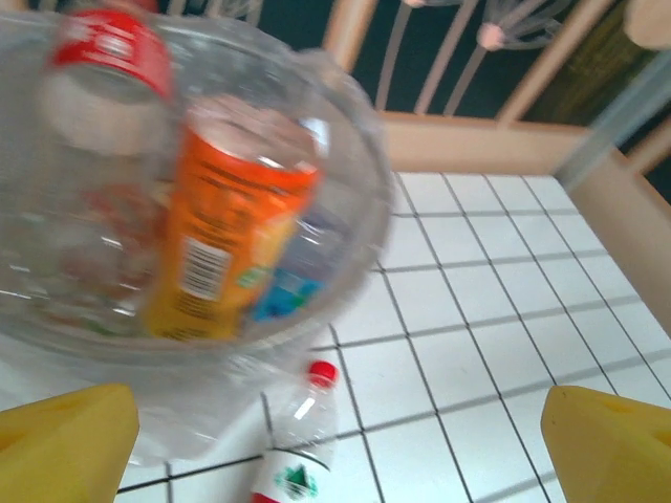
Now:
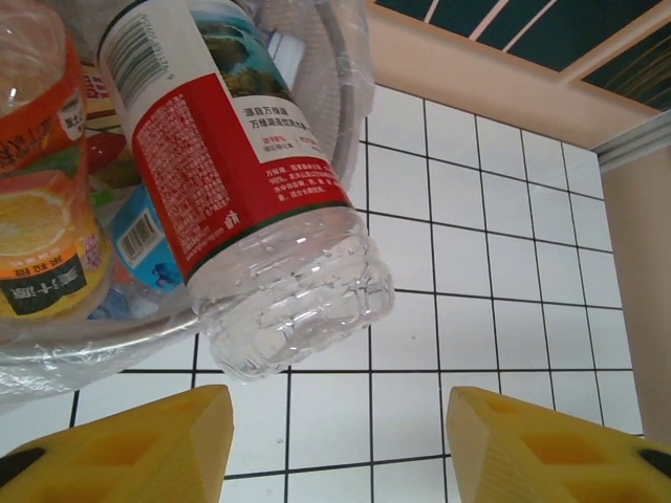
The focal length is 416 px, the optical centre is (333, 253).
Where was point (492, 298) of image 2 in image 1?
[519, 316]
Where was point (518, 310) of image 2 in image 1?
[548, 321]
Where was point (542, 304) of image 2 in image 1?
[566, 310]
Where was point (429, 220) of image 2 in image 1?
[437, 263]
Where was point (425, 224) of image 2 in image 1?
[435, 269]
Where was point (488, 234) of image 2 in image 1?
[492, 262]
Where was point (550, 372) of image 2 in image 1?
[602, 369]
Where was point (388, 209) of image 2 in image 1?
[399, 264]
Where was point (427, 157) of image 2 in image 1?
[416, 215]
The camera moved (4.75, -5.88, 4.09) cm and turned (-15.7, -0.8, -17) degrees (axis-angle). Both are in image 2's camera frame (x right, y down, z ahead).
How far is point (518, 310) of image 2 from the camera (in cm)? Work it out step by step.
In image 1: (548, 321)
Lens distortion: small
With the camera's turn undone = (548, 321) rotated by (15.7, 0.8, 17) degrees = (537, 268)
Shift in y = 268 - 310 = -42 px
Pixels from centre = 268 - 253 = 15 px
Depth = (focal length × move down - pixels from centre × move ahead) / shift = (416 × (-5.88) - 15 × 4.09) / (-42) = (-2446.08 - 61.35) / (-42) = -2507.43 / (-42) = 59.7 cm
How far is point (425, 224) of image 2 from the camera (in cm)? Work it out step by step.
In image 1: (435, 269)
Lens distortion: small
With the camera's turn undone = (435, 269) rotated by (15.7, 0.8, 17) degrees = (451, 186)
Shift in y = 186 - 224 = -38 px
Pixels from centre = 186 - 253 = -67 px
Depth = (focal length × move down - pixels from centre × move ahead) / shift = (416 × (-5.88) - (-67) × 4.09) / (-38) = (-2446.08 - (-274.03)) / (-38) = -2172.05 / (-38) = 57.2 cm
